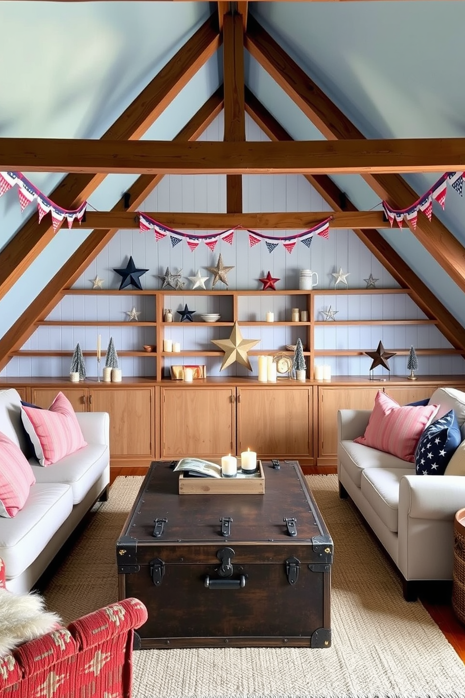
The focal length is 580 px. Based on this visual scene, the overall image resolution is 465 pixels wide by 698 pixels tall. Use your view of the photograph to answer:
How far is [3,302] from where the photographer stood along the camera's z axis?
4.60m

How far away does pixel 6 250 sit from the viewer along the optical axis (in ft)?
12.9

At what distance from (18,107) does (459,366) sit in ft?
15.2

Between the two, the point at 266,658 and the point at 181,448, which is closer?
the point at 266,658

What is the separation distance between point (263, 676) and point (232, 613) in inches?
11.3

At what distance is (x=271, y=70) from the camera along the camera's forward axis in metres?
4.35

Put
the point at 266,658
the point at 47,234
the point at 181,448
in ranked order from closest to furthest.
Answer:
the point at 266,658, the point at 47,234, the point at 181,448

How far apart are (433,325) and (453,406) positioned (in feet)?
7.10

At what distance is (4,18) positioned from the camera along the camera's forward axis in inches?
95.6

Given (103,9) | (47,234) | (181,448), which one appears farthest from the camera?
(181,448)

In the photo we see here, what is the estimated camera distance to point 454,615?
2751mm

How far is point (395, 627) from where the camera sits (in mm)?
2678

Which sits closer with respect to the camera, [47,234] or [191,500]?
[191,500]

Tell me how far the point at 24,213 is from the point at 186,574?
2.58 m

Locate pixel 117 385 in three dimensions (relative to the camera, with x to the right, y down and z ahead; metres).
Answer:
(-1.04, 0.33, 5.20)

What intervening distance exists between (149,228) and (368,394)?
2.44 m

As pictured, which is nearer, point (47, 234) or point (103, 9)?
point (103, 9)

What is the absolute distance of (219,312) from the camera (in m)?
5.78

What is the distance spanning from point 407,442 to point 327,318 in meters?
2.19

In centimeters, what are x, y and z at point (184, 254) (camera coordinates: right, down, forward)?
(-47, -94, 574)

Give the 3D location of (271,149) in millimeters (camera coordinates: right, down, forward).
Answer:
(209, -1056, 3054)

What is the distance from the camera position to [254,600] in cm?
254

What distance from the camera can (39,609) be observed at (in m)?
1.71
